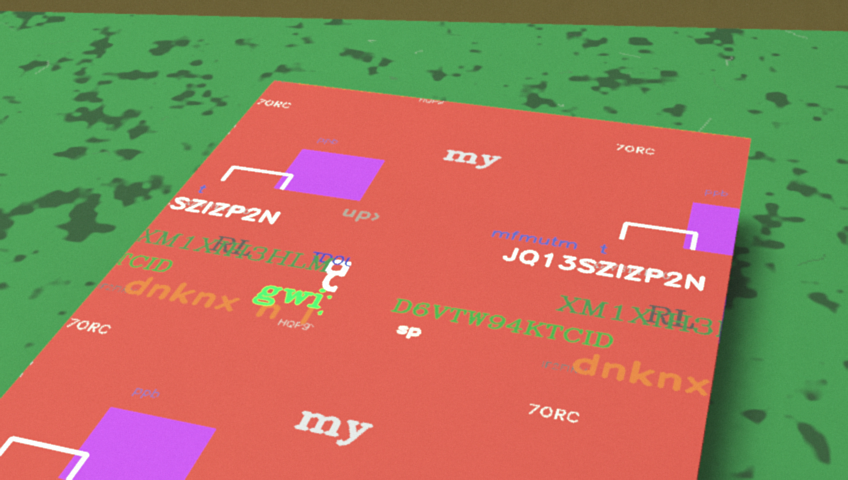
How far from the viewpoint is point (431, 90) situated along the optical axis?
1.127ft

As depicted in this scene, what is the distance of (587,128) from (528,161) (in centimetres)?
2.0

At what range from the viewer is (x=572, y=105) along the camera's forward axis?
1.095 feet

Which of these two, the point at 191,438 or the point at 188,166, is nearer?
the point at 191,438

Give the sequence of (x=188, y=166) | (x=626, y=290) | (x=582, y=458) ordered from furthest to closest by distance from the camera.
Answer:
(x=188, y=166)
(x=626, y=290)
(x=582, y=458)

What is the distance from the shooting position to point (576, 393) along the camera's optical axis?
20.2cm

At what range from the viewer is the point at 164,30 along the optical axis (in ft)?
1.253

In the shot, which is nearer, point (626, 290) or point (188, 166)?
point (626, 290)

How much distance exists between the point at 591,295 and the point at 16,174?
0.548ft

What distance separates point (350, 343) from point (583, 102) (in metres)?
0.145

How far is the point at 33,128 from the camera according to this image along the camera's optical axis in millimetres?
332

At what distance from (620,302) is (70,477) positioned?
10.3 centimetres

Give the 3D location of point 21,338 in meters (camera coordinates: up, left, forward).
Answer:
(-0.021, 0.087, 0.257)

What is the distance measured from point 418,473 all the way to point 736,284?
0.108m

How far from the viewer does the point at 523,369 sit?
20.8 cm

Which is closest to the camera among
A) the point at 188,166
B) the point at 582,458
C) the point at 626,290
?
the point at 582,458

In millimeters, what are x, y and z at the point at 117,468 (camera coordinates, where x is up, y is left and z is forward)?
(-37, 50, 191)

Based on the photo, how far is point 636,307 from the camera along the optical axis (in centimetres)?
22.1

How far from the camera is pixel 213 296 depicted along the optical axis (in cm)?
22.8

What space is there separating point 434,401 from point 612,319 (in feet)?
0.128

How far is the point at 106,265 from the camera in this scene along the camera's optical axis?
0.278m

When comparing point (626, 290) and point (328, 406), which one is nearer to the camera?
point (328, 406)

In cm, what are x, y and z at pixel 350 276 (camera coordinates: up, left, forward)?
(-0.7, 1.4, 23.1)
